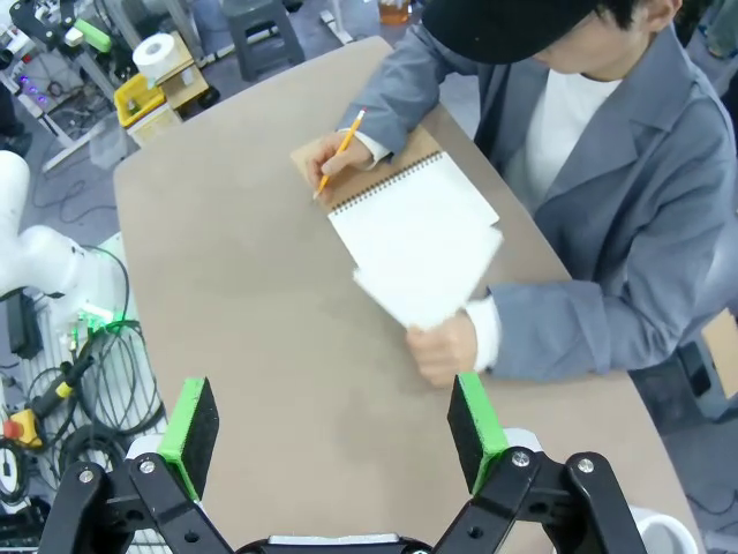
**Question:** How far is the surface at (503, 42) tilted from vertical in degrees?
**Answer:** 5

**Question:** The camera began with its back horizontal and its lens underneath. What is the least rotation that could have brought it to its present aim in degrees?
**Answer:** 22

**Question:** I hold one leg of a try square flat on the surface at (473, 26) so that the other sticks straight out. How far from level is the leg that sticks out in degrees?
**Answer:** 9

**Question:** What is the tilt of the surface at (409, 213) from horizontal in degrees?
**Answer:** 1

